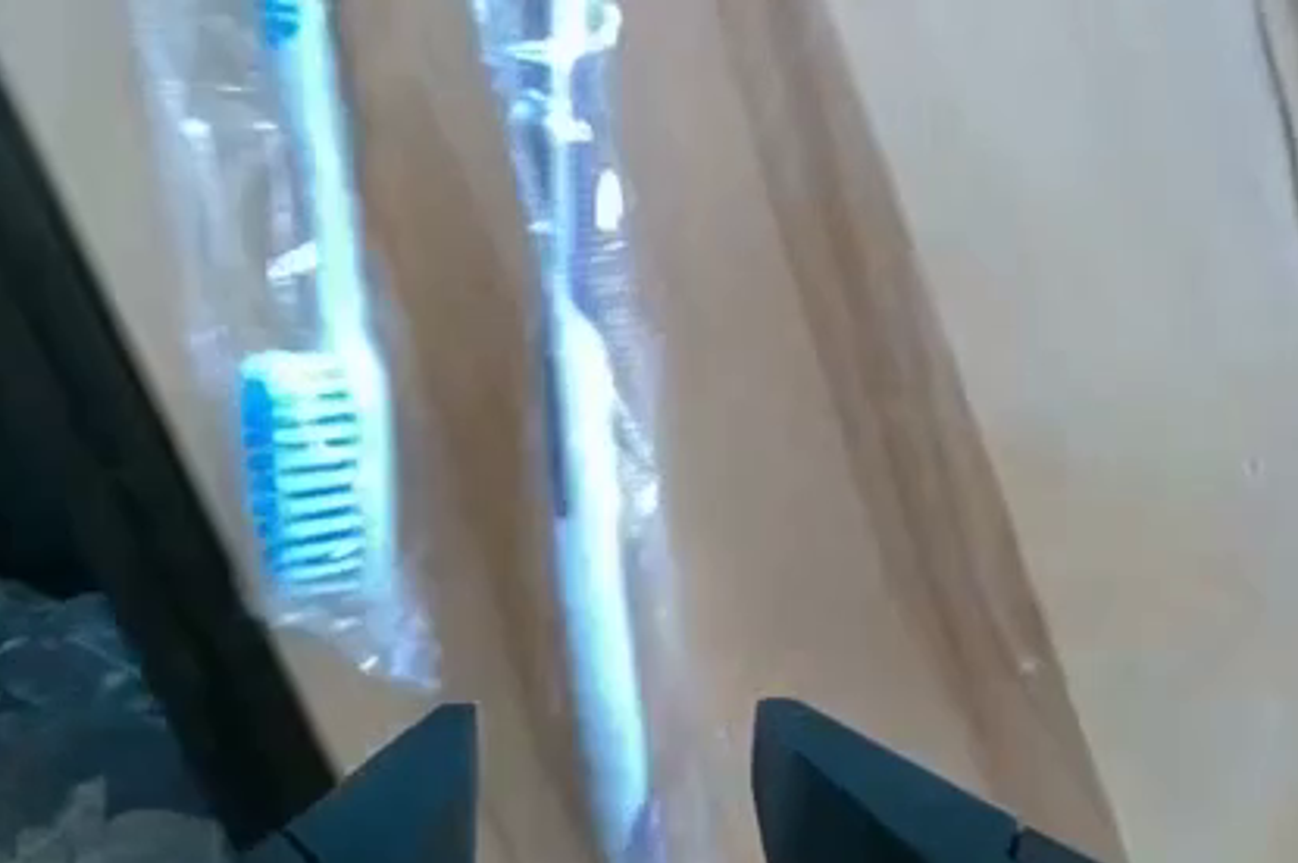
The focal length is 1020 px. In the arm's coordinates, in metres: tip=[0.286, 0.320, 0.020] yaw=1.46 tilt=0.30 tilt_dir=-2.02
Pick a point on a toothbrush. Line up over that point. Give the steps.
Toothbrush: at (311, 392)
Spot straight below the gripper: (670, 656)
Gap right in the image ≈ -0.043 m
Gap up in the image ≈ 0.033 m
Image right, in the arm's axes = (cos(yaw), sin(yaw)) = (cos(1.46), sin(1.46)) = (0.111, 0.994)
Image up, in the arm's axes = (-sin(yaw), cos(yaw)) = (-0.994, 0.111)
Move = gap right × image right + gap up × image up = -0.043 × (0.111, 0.994) + 0.033 × (-0.994, 0.111) = (-0.038, -0.039) m
New position = tip + move = (0.286, 0.320) + (-0.038, -0.039) = (0.248, 0.281) m
Length of the move = √((-0.038)² + (-0.039)²) = 0.054 m
Already lined up (within 0.02 m)? 0.054 ≥ 0.02, so no
